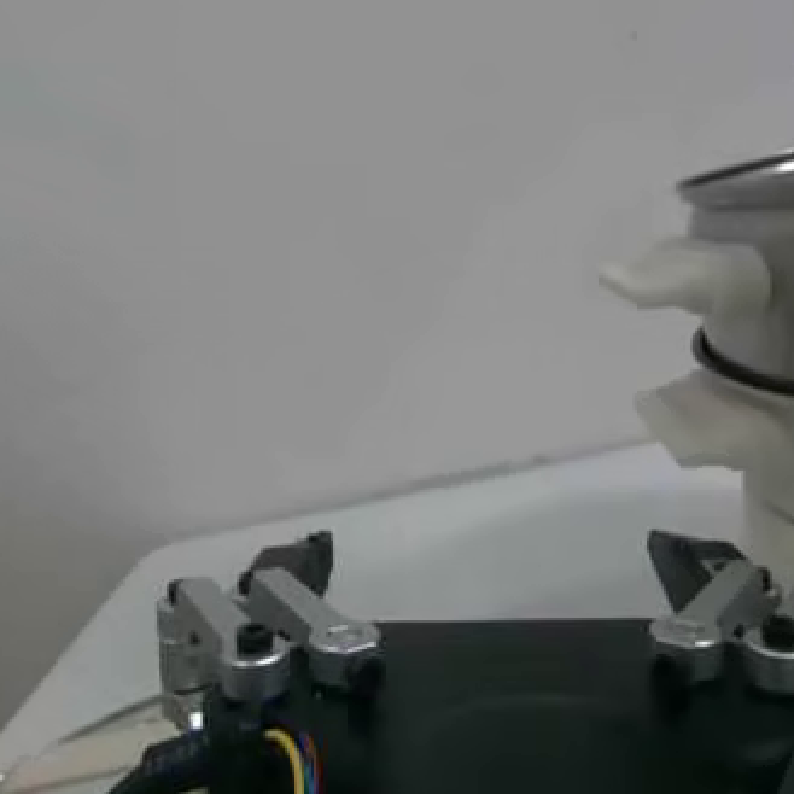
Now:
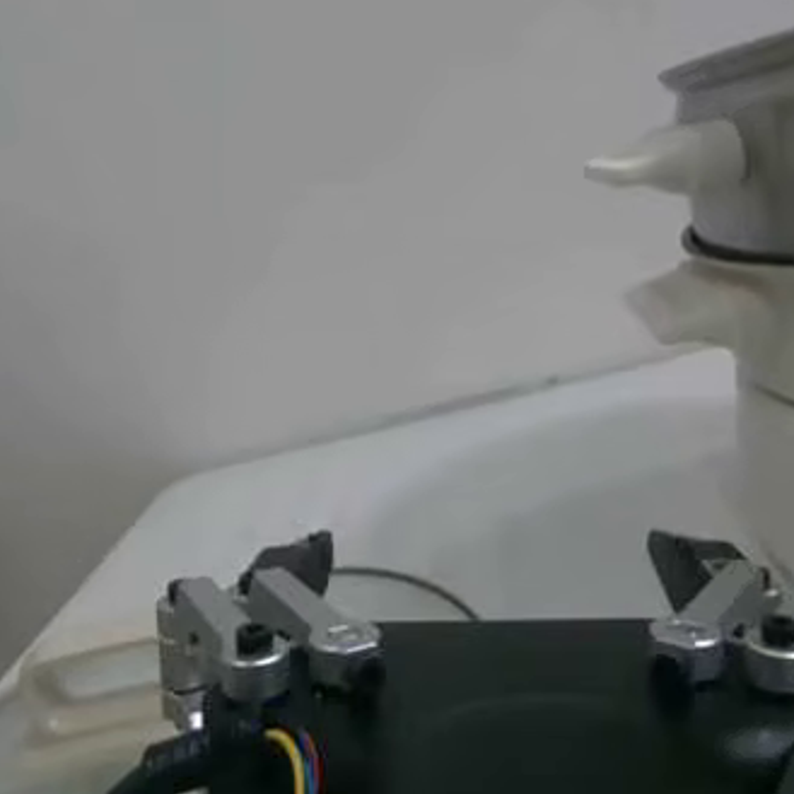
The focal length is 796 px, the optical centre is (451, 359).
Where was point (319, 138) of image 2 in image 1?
[317, 215]
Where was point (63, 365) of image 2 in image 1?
[46, 436]
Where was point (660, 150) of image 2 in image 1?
[683, 273]
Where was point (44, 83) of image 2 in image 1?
[41, 154]
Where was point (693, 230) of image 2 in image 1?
[706, 339]
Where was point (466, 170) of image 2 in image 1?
[463, 250]
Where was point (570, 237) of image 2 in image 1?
[565, 319]
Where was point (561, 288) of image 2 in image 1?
[555, 369]
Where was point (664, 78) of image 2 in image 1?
[682, 189]
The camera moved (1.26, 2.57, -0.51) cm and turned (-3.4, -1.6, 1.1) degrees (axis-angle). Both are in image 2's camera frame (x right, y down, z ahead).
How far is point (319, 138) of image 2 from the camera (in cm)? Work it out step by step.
In image 1: (317, 215)
Lens distortion: small
With the camera's turn undone = (317, 215) rotated by (3.4, 1.6, -1.1) degrees = (335, 169)
Parallax in y = 169 − 138 = 31 px
Pixels from centre = 169 − 359 = -190 px
Depth = (focal length × move down − pixels from centre × move ahead) ÷ parallax = (796 × 2.57 − (-190) × (-0.51)) ÷ 31 = (2045.72 − 96.9) ÷ 31 = 1948.82 ÷ 31 = 62.9 cm
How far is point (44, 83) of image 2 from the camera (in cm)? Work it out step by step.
In image 1: (41, 154)
Lens distortion: small
With the camera's turn undone = (41, 154) rotated by (3.4, 1.6, -1.1) degrees = (58, 114)
Parallax in y = 114 − 83 = 31 px
Pixels from centre = 114 − 359 = -245 px
Depth = (focal length × move down − pixels from centre × move ahead) ÷ parallax = (796 × 2.57 − (-245) × (-0.51)) ÷ 31 = (2045.72 − 124.95) ÷ 31 = 1920.77 ÷ 31 = 62.0 cm
